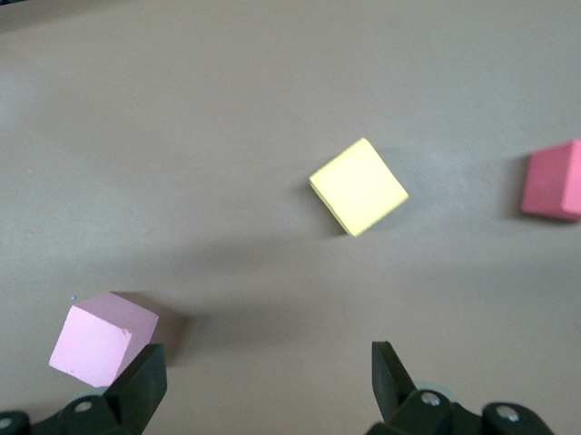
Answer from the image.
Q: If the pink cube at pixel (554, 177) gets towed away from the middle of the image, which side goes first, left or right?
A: Right
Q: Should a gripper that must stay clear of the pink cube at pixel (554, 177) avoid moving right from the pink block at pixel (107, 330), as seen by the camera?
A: Yes
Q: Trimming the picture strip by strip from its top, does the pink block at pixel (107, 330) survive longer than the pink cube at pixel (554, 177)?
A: Yes
